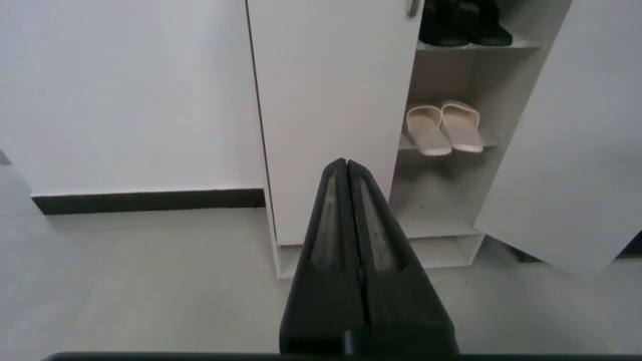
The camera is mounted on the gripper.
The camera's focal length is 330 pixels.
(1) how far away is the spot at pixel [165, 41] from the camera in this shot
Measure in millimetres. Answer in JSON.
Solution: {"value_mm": 742}
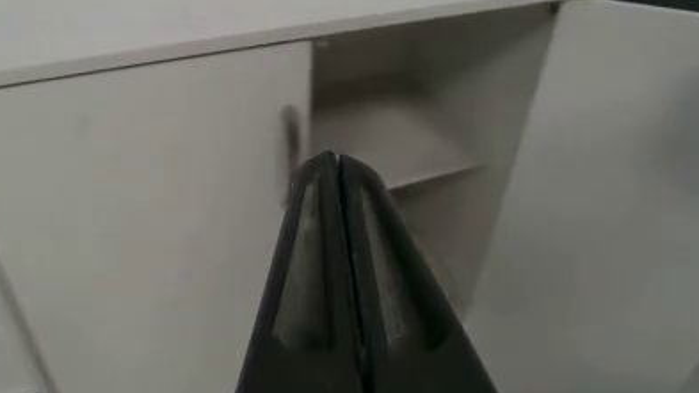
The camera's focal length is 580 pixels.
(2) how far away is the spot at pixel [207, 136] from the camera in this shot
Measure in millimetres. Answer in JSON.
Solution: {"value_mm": 438}
